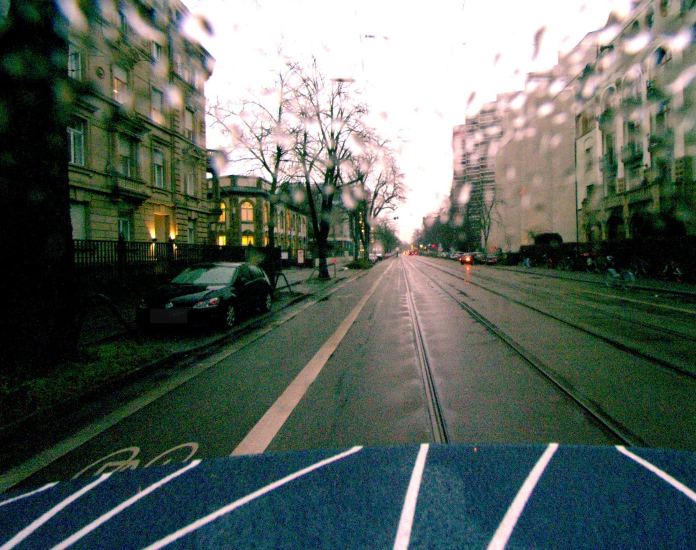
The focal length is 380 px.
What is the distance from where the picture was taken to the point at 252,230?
42377mm

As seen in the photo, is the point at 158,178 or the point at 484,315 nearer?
the point at 484,315

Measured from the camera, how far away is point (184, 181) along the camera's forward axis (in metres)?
28.1

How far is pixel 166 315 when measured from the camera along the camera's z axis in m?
8.37

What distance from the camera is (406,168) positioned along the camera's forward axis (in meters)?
47.0

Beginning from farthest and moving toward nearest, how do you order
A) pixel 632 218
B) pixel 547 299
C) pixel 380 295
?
pixel 632 218, pixel 380 295, pixel 547 299

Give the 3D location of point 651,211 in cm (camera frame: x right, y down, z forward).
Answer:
(1838, -377, 1964)

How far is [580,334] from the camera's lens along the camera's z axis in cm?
662

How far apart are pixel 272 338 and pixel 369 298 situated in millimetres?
6140

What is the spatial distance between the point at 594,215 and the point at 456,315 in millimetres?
24482

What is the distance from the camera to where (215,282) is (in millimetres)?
11504

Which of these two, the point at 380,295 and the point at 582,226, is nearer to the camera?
the point at 380,295

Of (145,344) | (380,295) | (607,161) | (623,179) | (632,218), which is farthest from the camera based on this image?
(607,161)

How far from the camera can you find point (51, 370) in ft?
18.2

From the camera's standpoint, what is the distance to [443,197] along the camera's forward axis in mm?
65976

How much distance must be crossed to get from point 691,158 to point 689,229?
166 inches

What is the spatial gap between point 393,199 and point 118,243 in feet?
151

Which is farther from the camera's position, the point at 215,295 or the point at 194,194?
the point at 194,194

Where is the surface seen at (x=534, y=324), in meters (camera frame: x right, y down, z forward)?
(4.09, 1.11, 7.74)

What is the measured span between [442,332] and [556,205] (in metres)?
39.5

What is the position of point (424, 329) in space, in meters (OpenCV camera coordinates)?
(1.70, 1.16, 8.06)

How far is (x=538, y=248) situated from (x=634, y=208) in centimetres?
844

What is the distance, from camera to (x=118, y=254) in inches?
534
